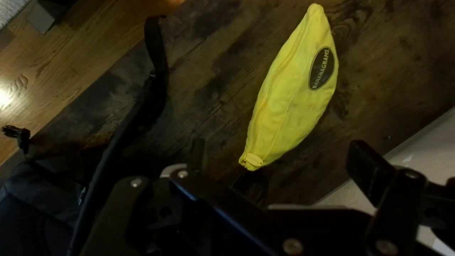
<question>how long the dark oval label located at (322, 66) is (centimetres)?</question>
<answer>Probably 4.9 centimeters.</answer>
